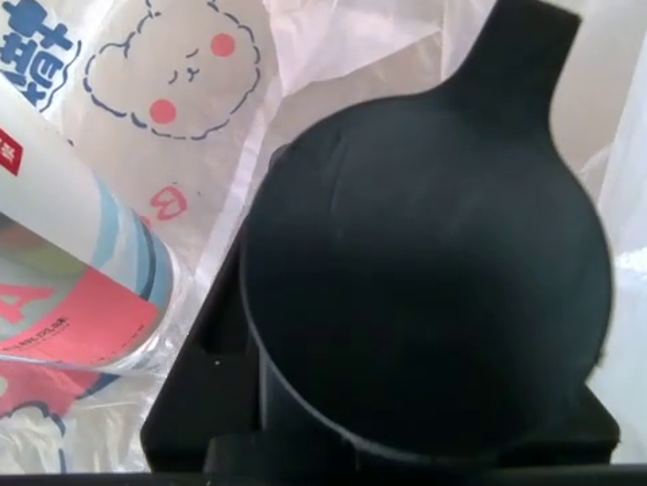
i need the depth for pixel column 35, row 404
No need to be exact. Reply in plain English.
Answer:
Roughly 18 cm.
Where along the depth axis is pixel column 163, row 218, counting from the camera? No need to be exact. Reply in plain English.
Answer:
21 cm from the camera.
In terms of distance from the camera, by what margin does pixel column 237, row 42 exceed pixel column 157, row 354? No need to be exact. Reply in plain English.
Answer:
Roughly 5 cm farther from the camera.
